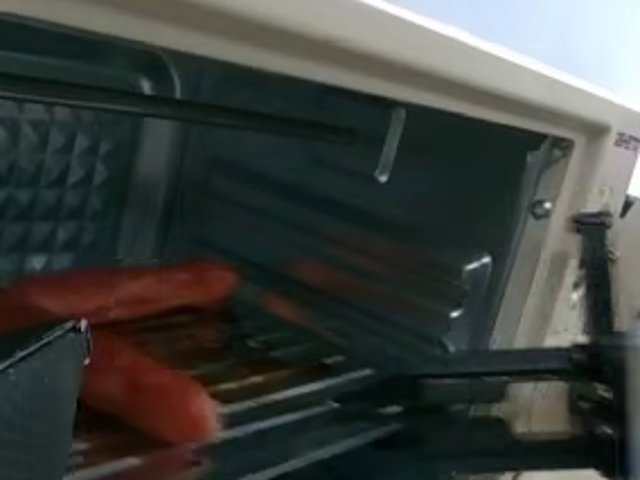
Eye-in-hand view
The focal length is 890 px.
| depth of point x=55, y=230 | 444 mm |
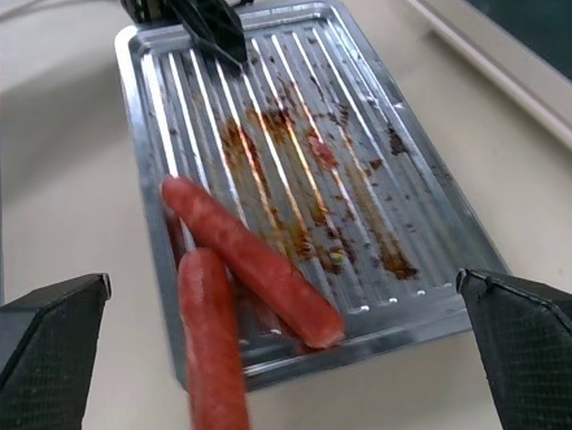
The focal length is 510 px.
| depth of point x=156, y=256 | 220 mm |
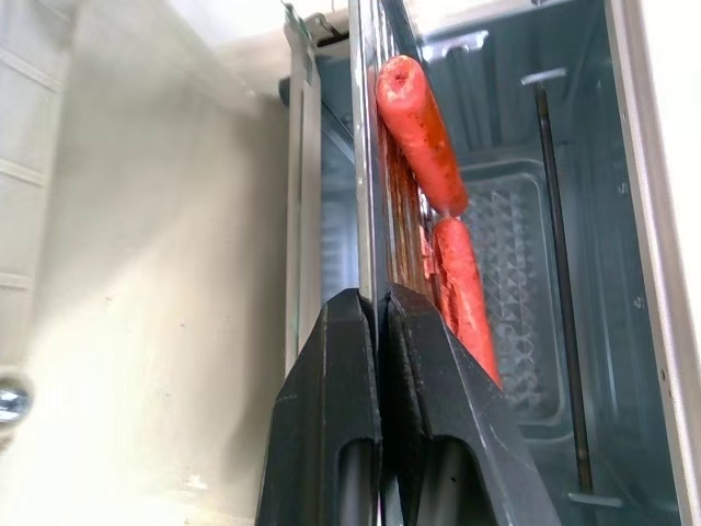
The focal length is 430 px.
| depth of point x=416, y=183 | 164 mm |
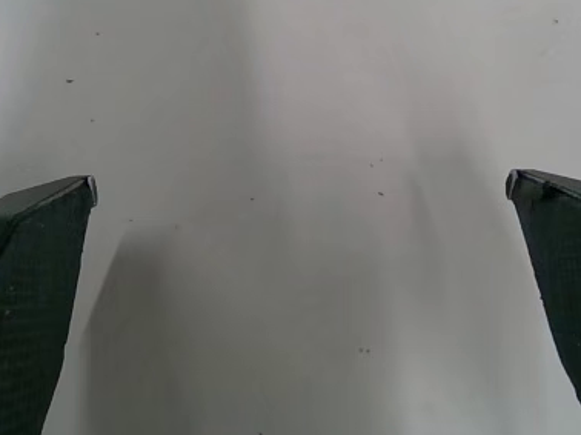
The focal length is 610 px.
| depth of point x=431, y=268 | 117 mm |
